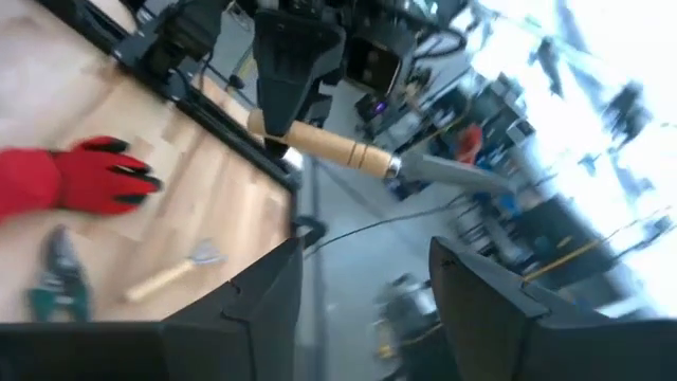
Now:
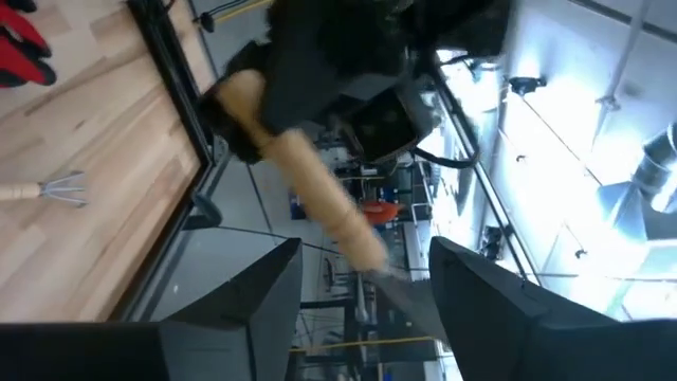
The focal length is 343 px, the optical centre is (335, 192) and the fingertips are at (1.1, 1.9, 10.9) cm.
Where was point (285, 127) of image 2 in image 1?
[289, 125]
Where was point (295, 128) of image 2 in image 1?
[294, 120]
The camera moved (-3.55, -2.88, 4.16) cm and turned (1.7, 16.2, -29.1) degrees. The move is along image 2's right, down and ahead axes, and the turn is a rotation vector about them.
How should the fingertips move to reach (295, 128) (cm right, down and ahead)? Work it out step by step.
Same point in image 1: (294, 120)
Lens distortion: small
Without the rotation = (294, 120) rotated by (-1.7, -16.2, 29.1) degrees = (236, 90)
Shift in x = 236 - 295 = -59 px
Pixels from centre = 236 - 335 = -99 px
Depth = (focal length * move right - pixels from centre * move ahead) / shift = (343 * (-3.55) - (-99) * 4.16) / (-59) = (-1217.65 - (-411.84)) / (-59) = -805.81 / (-59) = 13.7 cm
Right of the camera = (x - centre x) * depth / focal length = (295 - 335) * 13.7 / 343 = -1.6 cm
Down from the camera = (y - centre y) * depth / focal length = (128 - 192) * 13.7 / 343 = -2.6 cm
Offset = (right, down, depth) - fingertips = (-1.6, -2.6, 13.7) - (1.1, 1.9, 10.9) = (-2.7, -4.5, 2.8) cm
Between the fingers? no
